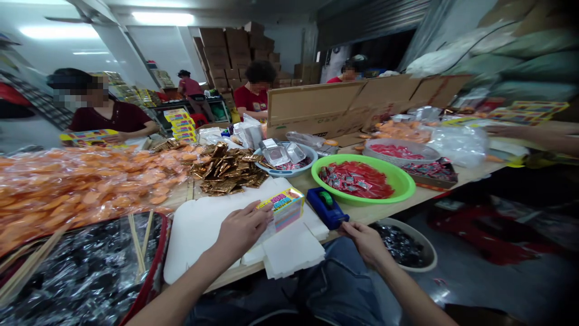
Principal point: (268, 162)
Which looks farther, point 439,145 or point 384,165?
point 439,145

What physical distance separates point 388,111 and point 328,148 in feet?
2.152

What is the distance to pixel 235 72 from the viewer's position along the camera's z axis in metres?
3.178

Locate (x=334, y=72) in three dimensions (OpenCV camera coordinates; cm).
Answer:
(315.3, -570.3, 675.2)

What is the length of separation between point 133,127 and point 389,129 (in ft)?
5.885

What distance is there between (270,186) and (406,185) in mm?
436

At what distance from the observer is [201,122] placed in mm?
3225

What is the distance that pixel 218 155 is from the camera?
2.132 feet

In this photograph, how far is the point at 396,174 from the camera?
0.500m

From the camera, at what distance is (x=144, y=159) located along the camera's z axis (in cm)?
73.1

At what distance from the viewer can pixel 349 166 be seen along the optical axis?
1.904 ft

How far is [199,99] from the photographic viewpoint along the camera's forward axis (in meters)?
2.776

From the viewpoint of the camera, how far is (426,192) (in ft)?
1.673

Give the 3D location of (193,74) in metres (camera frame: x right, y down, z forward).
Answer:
(-1.891, -2.905, 3.527)

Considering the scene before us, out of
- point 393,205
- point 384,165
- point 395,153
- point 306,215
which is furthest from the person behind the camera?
point 395,153

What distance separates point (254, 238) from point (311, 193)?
0.912 feet

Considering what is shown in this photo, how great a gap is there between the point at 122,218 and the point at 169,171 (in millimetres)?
314

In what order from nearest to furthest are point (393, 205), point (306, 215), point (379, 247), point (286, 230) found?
point (379, 247) → point (286, 230) → point (306, 215) → point (393, 205)

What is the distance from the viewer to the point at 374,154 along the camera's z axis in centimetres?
58.7

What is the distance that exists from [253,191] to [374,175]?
0.486 meters

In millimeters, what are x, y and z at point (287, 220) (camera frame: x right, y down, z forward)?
(47, 201, 365)

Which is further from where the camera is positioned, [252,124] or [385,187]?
[252,124]

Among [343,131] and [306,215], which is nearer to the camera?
[306,215]
